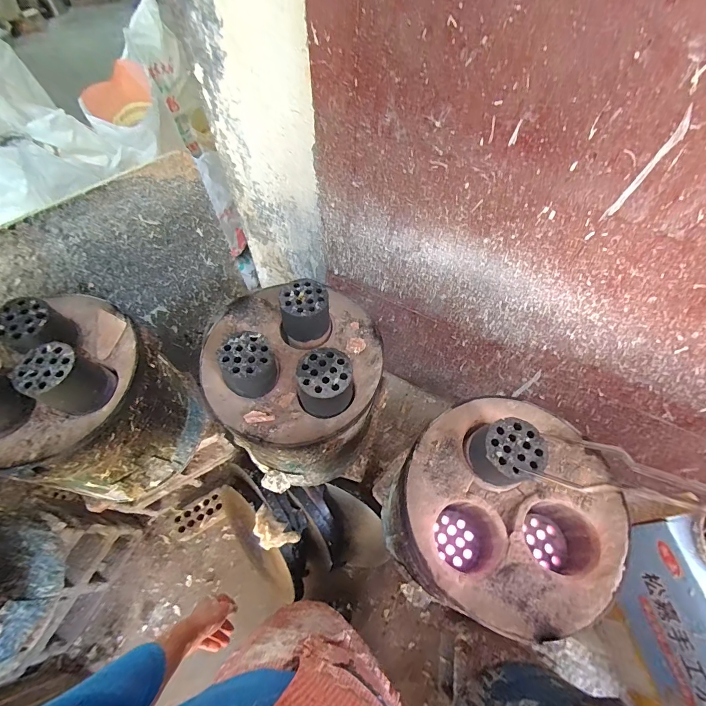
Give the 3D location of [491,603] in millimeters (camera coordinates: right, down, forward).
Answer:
(208, 376, 544)

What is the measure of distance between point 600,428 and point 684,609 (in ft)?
2.033

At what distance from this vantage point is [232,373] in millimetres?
645

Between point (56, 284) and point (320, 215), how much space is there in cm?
71.0

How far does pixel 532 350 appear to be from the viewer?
102.5 centimetres

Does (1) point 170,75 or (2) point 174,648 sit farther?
(1) point 170,75

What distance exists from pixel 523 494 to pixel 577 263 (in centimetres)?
47.4

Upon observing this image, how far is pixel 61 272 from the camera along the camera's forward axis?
929 millimetres

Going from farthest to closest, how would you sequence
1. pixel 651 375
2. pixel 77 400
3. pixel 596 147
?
pixel 651 375 → pixel 77 400 → pixel 596 147

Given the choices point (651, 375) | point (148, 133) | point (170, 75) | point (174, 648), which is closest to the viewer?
point (174, 648)

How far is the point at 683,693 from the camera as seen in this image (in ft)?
2.098

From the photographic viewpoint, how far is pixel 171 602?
1.227m

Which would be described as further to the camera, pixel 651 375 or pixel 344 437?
pixel 651 375

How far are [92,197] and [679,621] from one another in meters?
1.471

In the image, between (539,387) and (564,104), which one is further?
(539,387)

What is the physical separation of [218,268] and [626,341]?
1201 mm

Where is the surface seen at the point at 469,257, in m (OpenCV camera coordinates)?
(0.279, -0.228, 0.865)

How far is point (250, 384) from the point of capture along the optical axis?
66.6cm

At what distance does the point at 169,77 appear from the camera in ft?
6.574

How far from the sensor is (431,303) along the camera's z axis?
3.524 ft

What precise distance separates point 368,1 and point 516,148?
1.084ft

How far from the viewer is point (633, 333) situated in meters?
0.812

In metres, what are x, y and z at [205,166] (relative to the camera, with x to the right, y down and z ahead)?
(-0.570, -0.723, 1.404)
